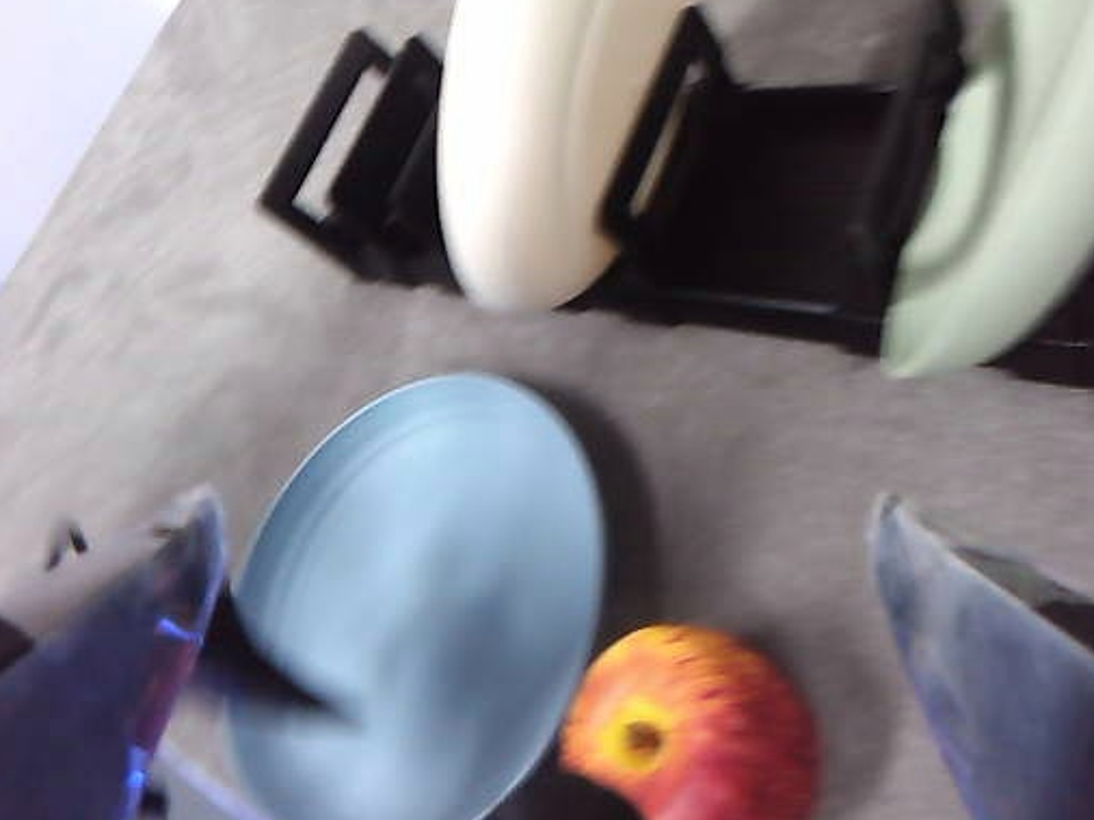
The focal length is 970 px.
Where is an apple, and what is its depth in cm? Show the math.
Position in the image: (697, 730)
Endpoints: (561, 739), (818, 739)
Span in pixels = 818 - 561 = 257 px
Physical span ~ 7.7 cm
Distance from the camera = focal length * physical span / span in pixels = 970 * 7.7 / 257 = 29.1 cm
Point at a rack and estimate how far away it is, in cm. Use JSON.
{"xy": [794, 232], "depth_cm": 40.3}
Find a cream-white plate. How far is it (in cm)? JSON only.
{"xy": [556, 59], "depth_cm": 29.7}
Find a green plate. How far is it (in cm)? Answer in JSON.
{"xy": [1054, 102], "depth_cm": 19.7}
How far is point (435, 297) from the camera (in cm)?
51.6
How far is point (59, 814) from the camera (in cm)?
9.5
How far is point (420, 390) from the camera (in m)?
0.46
